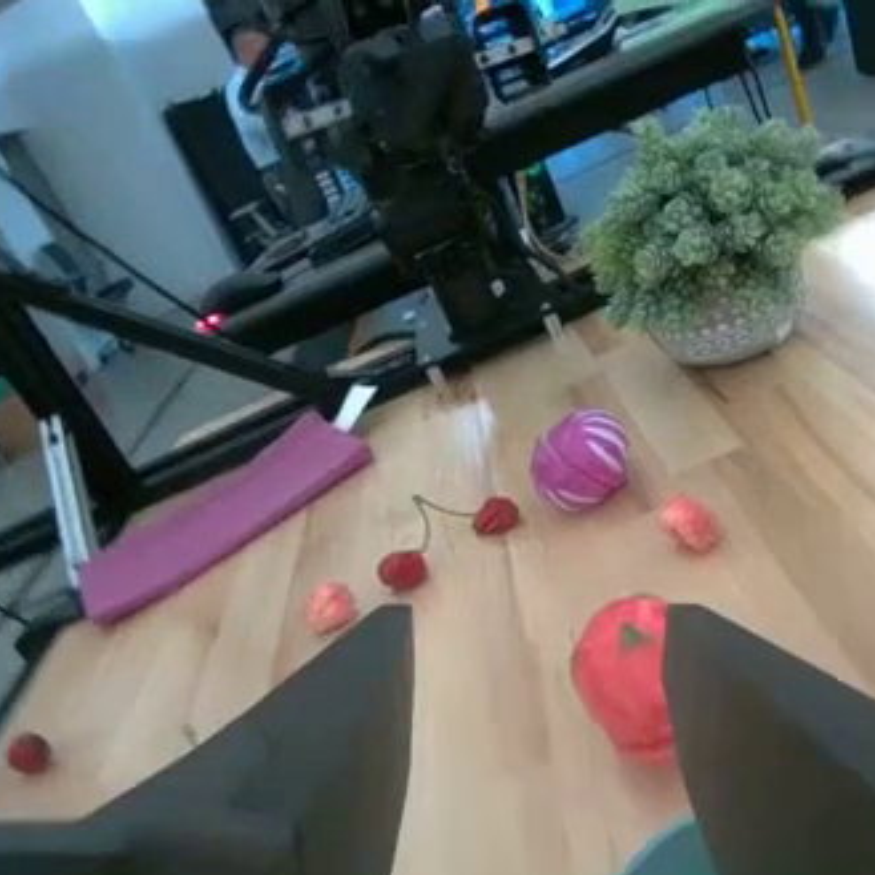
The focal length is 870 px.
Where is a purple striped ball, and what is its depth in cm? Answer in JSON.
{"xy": [578, 464], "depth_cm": 44.3}
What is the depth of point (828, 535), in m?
0.364
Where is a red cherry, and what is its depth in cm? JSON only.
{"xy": [30, 748], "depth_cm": 46.1}
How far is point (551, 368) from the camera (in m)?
0.659
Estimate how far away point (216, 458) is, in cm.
76.6
